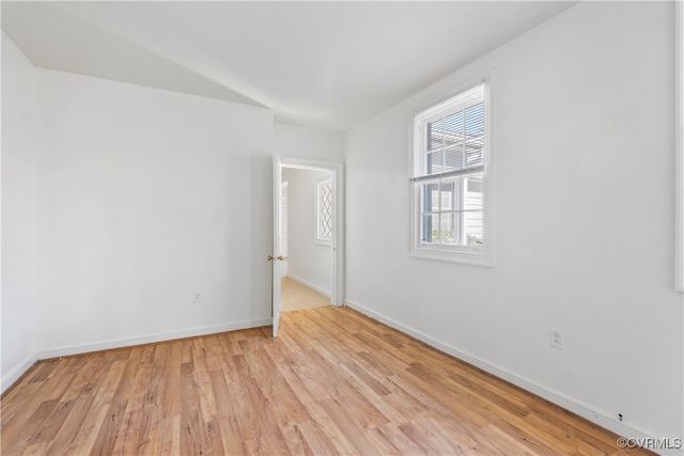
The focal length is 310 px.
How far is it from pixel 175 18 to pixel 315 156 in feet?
7.85

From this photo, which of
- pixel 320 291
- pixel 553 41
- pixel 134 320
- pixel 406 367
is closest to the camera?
pixel 553 41

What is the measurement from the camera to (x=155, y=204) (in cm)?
308

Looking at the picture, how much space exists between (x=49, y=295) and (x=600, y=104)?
4327 mm

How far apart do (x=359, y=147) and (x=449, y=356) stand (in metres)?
2.71

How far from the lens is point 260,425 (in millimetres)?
1816

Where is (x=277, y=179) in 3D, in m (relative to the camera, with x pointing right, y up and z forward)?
(-0.69, 0.51, 3.31)

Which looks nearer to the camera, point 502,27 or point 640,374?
point 640,374

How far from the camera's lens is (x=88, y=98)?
9.21 ft

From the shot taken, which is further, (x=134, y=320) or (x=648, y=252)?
(x=134, y=320)

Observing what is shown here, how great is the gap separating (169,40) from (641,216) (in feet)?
10.4

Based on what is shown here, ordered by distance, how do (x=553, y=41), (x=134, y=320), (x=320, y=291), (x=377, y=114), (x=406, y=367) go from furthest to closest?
(x=320, y=291) > (x=377, y=114) > (x=134, y=320) > (x=406, y=367) > (x=553, y=41)

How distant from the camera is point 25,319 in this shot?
2484 mm

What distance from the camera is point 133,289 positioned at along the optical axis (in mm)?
3002

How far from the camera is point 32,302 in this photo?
8.55 ft

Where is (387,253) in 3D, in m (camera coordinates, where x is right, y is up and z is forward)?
(0.53, -0.30, 3.65)

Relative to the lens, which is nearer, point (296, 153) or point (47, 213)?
point (47, 213)

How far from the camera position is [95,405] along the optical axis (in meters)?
2.02

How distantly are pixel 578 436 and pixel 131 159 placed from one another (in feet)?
13.0

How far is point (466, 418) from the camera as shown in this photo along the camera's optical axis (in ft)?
6.16

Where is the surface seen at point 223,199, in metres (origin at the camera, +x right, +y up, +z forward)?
(-1.28, 0.31, 3.38)

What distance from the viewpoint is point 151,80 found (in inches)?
114

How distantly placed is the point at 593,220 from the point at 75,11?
3419 mm
